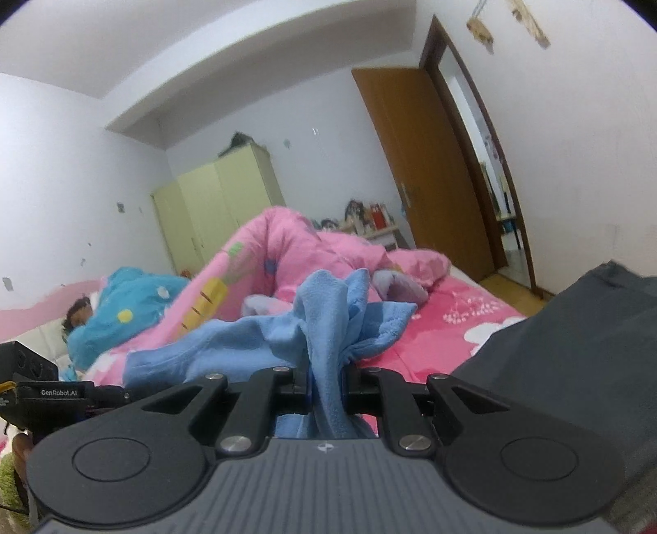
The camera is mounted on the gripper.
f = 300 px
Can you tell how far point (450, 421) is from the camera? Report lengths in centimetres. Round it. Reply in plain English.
From the lens, point (450, 421) is about 7 cm away.
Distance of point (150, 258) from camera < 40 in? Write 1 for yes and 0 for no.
0
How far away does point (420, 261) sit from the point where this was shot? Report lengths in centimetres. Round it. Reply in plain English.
The camera sees point (420, 261) at a depth of 101 cm.
